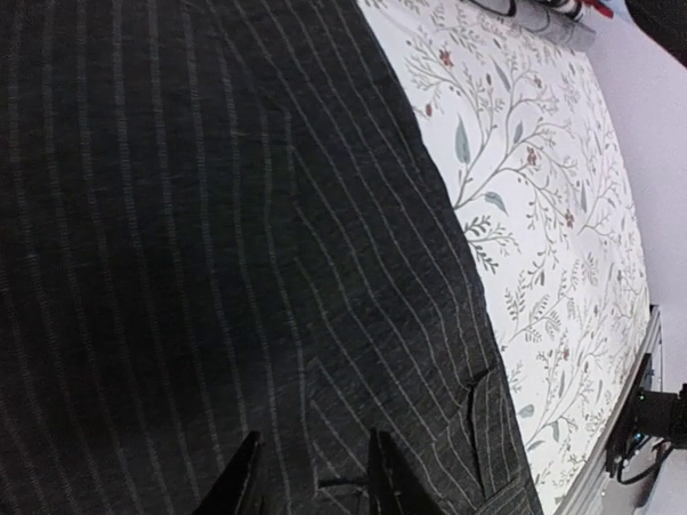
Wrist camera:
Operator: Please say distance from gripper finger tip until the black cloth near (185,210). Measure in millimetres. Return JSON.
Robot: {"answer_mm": 83}
